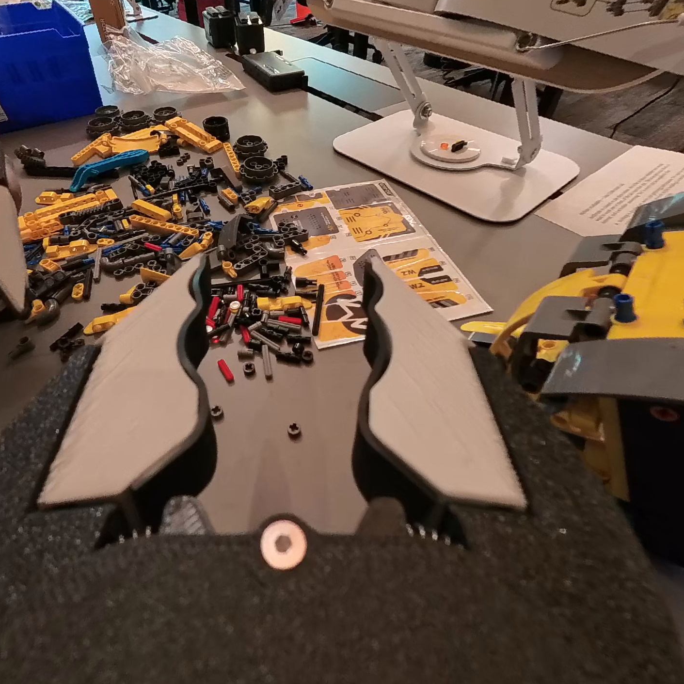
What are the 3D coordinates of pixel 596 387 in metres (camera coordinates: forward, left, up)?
(0.116, -0.066, -0.010)

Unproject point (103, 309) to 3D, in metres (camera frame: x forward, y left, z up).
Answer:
(0.259, 0.174, 0.024)

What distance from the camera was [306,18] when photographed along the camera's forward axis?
10.674ft

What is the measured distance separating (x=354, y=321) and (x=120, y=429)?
0.694 ft

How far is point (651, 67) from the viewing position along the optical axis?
22.2cm

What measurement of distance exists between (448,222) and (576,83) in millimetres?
132

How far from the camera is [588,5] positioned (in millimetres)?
215

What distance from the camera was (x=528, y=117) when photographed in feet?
1.114

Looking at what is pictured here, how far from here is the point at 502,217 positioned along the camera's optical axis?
35.7 cm

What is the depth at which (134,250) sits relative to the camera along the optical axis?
29.1 centimetres

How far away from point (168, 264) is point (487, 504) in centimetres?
27.8

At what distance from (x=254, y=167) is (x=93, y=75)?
29.2 cm

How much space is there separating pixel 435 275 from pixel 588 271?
5.65 inches

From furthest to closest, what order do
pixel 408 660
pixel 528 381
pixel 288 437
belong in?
1. pixel 288 437
2. pixel 528 381
3. pixel 408 660

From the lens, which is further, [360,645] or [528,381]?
[528,381]

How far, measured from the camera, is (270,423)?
223 millimetres

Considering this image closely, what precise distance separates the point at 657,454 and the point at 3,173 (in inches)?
11.66

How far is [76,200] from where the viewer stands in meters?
0.326

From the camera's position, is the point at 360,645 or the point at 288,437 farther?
the point at 288,437

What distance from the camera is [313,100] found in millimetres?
521

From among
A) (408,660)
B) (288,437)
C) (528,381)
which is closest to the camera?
(408,660)

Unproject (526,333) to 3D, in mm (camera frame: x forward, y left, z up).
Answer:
(150, -64, 5)
